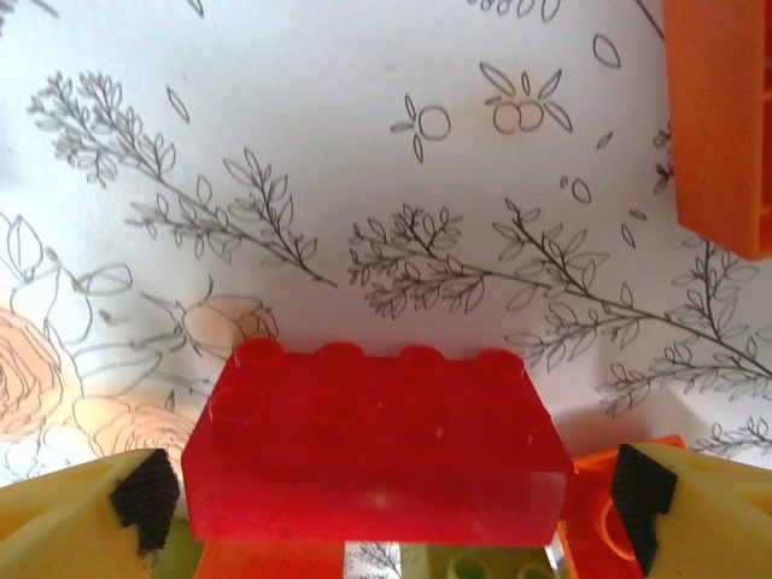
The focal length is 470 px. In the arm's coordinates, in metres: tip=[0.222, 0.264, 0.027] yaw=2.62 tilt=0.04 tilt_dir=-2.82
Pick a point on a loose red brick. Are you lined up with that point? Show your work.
Loose red brick: pixel (374, 422)
Going straight down, the gripper lands at: (395, 468)
Offset right in the picture ≈ -0.003 m
Offset up in the picture ≈ 0.018 m
Picture right, in the arm's axes = (cos(yaw), sin(yaw)) = (cos(2.62), sin(2.62)) = (-0.867, 0.498)
Picture up, in the arm's axes = (-sin(yaw), cos(yaw)) = (-0.498, -0.867)
Move = offset right × picture right + offset up × picture up = -0.003 × (-0.867, 0.498) + 0.018 × (-0.498, -0.867) = (-0.006, -0.017) m
New position = tip + move = (0.222, 0.264) + (-0.006, -0.017) = (0.216, 0.247) m
Length of the move = √((-0.006)² + (-0.017)²) = 0.018 m
Lined up (within 0.02 m)? 0.018 < 0.02, so yes
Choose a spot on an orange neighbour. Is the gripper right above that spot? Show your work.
Orange neighbour: pixel (588, 518)
Going straight down, the gripper lands at: (395, 468)
Offset right in the picture ≈ 0.042 m
Offset up in the picture ≈ -0.017 m
Picture right, in the arm's axes = (cos(yaw), sin(yaw)) = (cos(2.62), sin(2.62)) = (-0.867, 0.498)
Picture up, in the arm's axes = (-sin(yaw), cos(yaw)) = (-0.498, -0.867)
Move = offset right × picture right + offset up × picture up = 0.042 × (-0.867, 0.498) + (-0.017) × (-0.498, -0.867) = (-0.028, 0.036) m
New position = tip + move = (0.222, 0.264) + (-0.028, 0.036) = (0.194, 0.300) m
Length of the move = √((-0.028)² + 0.036²) = 0.046 m
Lined up (within 0.02 m)? 0.046 ≥ 0.02, so no
